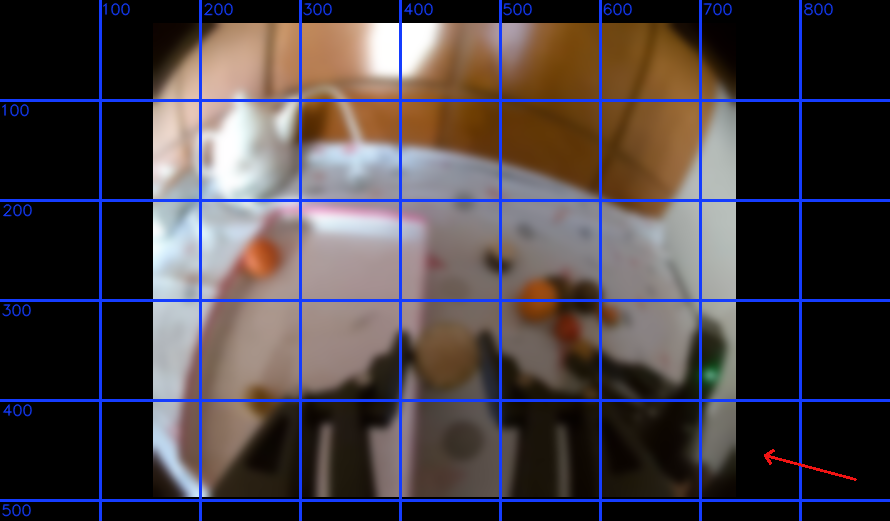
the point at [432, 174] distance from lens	13.9 inches
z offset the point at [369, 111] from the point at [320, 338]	6.4 inches
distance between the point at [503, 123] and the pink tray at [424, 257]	13.4 inches
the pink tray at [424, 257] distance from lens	7.6 inches
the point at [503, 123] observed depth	13.6 inches
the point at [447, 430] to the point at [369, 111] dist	18.7 inches
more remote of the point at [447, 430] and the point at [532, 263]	The point at [532, 263]
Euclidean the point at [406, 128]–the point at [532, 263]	13.0 inches
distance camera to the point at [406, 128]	13.9 inches
